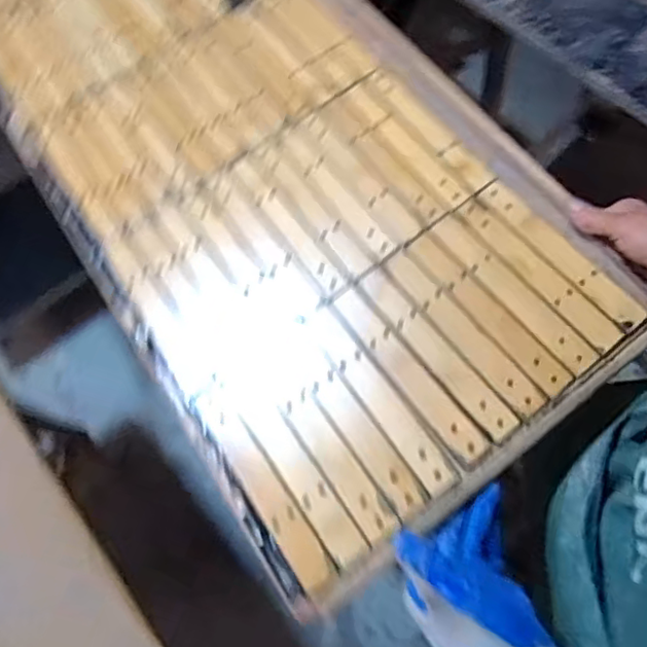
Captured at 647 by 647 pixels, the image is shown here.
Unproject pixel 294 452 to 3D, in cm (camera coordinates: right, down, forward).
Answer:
(-2.3, 10.3, 53.2)

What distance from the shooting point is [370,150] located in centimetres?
61.5

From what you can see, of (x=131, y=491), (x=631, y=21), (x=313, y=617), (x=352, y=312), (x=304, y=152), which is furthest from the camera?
(x=131, y=491)

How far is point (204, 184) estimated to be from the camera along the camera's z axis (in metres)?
0.630

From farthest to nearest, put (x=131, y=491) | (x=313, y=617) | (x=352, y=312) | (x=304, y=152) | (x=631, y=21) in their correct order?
(x=131, y=491), (x=631, y=21), (x=304, y=152), (x=352, y=312), (x=313, y=617)

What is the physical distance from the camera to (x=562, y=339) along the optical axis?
52.4 cm

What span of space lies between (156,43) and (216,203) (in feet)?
0.808

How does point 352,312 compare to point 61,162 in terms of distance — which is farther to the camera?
point 61,162

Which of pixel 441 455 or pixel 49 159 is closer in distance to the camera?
pixel 441 455

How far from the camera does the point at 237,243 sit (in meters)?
0.604

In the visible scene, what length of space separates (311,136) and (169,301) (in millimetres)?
219

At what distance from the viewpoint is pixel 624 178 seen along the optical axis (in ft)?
5.109

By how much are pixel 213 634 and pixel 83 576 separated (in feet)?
2.930

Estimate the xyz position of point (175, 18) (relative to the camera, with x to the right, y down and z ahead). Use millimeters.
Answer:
(-182, -373, 718)

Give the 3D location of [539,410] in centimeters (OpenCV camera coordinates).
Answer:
(17.9, 7.0, 51.4)

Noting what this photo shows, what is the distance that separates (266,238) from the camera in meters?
0.597

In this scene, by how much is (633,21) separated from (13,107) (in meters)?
0.746

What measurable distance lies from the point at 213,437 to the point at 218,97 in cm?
36.5

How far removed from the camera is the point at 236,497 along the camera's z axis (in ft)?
1.755

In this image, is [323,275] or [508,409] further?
[323,275]

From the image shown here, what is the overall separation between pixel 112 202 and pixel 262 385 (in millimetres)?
257

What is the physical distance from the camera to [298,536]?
512 mm

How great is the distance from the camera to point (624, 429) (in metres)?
0.495
